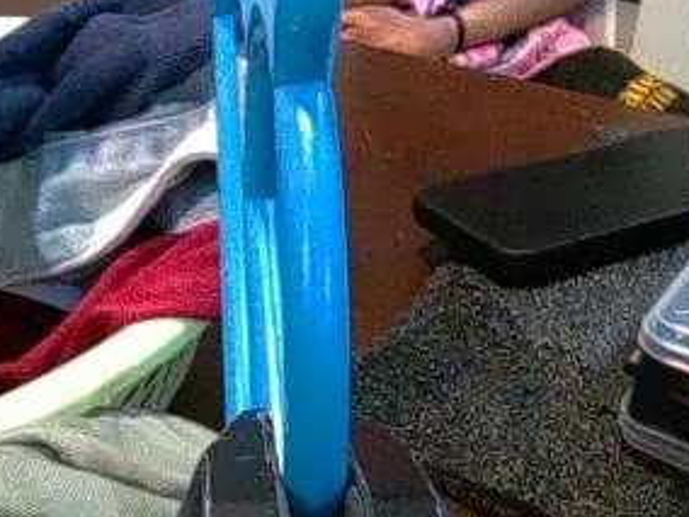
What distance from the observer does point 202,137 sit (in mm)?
253

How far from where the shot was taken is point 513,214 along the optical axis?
0.394 m

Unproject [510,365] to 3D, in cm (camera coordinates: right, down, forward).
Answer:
(5.4, 3.6, 33.2)

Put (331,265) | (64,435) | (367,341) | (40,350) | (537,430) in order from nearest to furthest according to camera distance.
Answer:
(331,265), (64,435), (40,350), (537,430), (367,341)

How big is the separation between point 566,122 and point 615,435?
252mm

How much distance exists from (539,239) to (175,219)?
16.7 cm

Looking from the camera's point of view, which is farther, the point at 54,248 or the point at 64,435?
the point at 54,248

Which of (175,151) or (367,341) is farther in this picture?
(367,341)

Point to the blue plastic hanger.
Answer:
(294, 156)

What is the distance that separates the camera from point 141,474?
193mm

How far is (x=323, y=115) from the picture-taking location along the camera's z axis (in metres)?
0.085

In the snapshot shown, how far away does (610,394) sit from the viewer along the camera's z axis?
31.9 centimetres

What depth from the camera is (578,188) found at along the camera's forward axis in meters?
0.415

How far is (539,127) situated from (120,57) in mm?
302

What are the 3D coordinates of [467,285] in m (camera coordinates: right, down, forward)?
(0.044, 0.010, 0.372)

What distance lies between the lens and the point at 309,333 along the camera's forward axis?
8.2 cm

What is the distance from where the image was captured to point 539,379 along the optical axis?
326 mm
